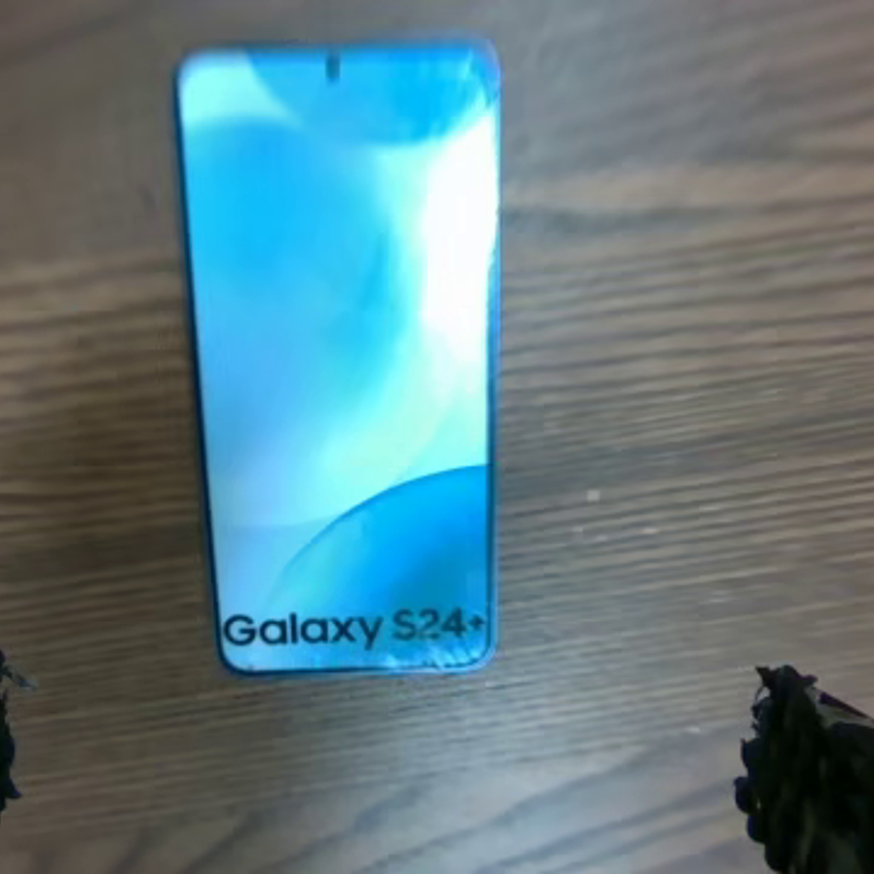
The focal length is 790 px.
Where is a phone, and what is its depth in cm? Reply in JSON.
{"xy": [336, 134], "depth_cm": 18.4}
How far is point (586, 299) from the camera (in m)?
0.202
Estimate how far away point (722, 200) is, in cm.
19.8
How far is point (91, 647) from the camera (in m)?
0.219
